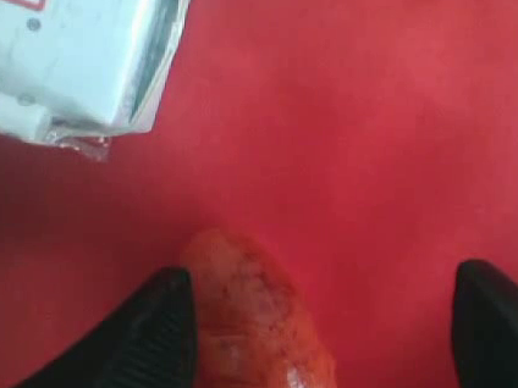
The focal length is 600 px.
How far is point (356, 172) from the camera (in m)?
0.15
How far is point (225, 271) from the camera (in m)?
0.14
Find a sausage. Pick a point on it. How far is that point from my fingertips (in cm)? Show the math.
Where the fingertips would meet: pixel (323, 309), depth ≈ 12.0 cm
Sausage: pixel (266, 366), depth ≈ 13.0 cm
Ahead = object depth − fingertip depth = 13.0 − 12.0 = 1.0 cm
Right of the fingertips ≈ -1.2 cm
Down from the fingertips ≈ 1.5 cm
Distance = √(ahead² + right² + down²) = √(1.0² + (-1.2)² + 1.5²) = 2.2 cm
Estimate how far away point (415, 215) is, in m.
0.15
